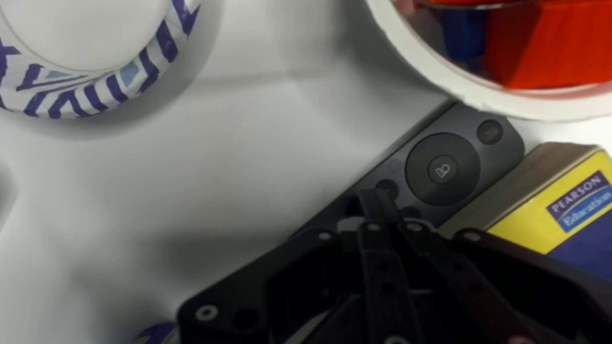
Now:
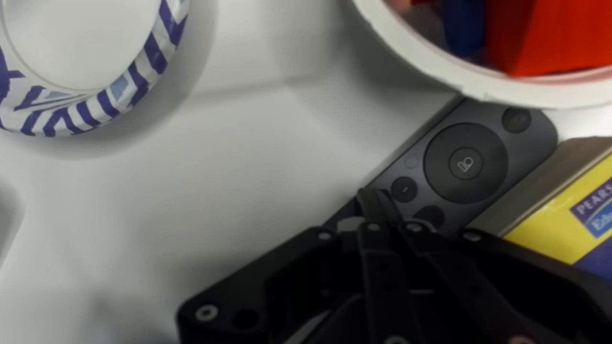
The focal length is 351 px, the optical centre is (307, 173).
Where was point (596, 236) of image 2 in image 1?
[566, 231]
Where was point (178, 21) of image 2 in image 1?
[191, 11]
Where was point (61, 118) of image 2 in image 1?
[68, 101]
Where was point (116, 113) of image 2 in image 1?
[125, 99]
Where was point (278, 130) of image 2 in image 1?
[281, 121]
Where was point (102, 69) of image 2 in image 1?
[104, 50]
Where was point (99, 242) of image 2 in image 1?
[98, 223]
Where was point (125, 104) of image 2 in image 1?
[135, 90]
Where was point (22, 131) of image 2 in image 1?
[25, 111]
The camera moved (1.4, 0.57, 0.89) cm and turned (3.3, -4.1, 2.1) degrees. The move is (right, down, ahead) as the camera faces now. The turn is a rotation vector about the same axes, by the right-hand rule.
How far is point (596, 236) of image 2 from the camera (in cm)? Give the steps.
Match in image 1: (566, 231)
Lens distortion: small
Without the rotation = (566, 231) rotated by (-3.3, 4.1, -2.1) degrees = (613, 245)
Parallax in x = 613 − 596 = 17 px
Pixels from centre = 613 − 307 = 306 px
Depth = (focal length × move right − pixels from centre × move ahead) / parallax = (351 × 1.4 − 306 × 0.89) / 17 = (491.4 − 272.34) / 17 = 219.06 / 17 = 12.9 cm
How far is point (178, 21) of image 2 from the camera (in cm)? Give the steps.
Match in image 1: (191, 11)
Lens distortion: small
Without the rotation = (191, 11) rotated by (-3.3, 4.1, -2.1) degrees = (215, 42)
Parallax in x = 215 − 178 = 37 px
Pixels from centre = 215 − 307 = -92 px
Depth = (focal length × move right − pixels from centre × move ahead) / parallax = (351 × 1.4 − (-92) × 0.89) / 37 = (491.4 − (-81.88)) / 37 = 573.28 / 37 = 15.5 cm
